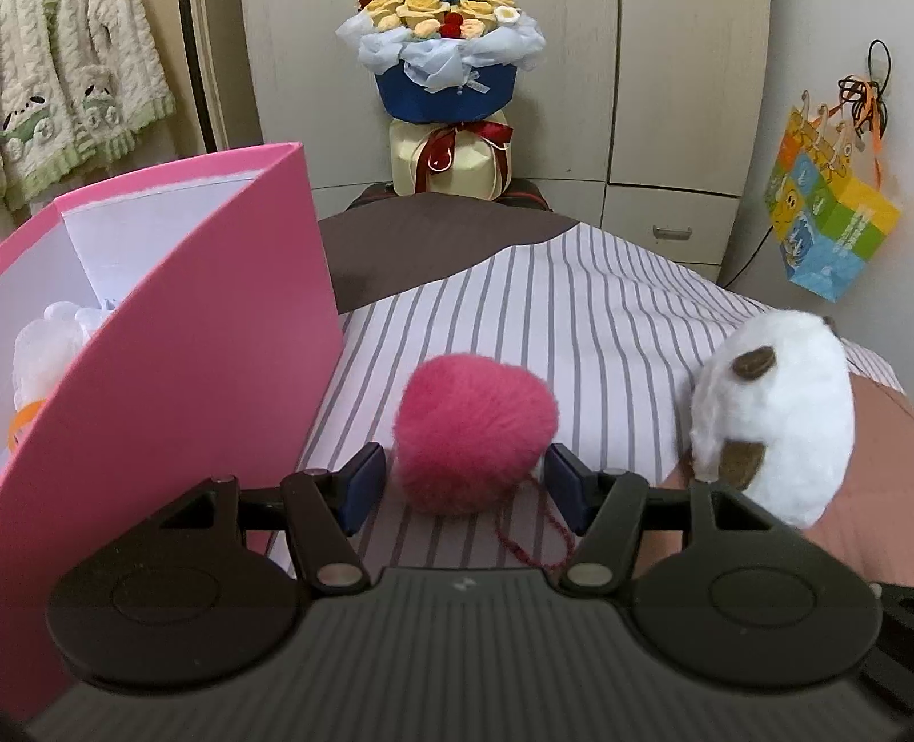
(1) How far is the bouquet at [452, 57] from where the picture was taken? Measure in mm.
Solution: Close to 413 mm.
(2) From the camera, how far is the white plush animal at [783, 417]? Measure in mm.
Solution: I'd say 106 mm.
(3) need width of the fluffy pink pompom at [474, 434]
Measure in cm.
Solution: 5.9 cm, roughly.
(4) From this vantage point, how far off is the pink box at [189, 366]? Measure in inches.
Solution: That's 3.8 in.
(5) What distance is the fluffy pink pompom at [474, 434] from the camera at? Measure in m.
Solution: Around 0.134 m.
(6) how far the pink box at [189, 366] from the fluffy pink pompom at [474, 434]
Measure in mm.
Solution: Roughly 88 mm.
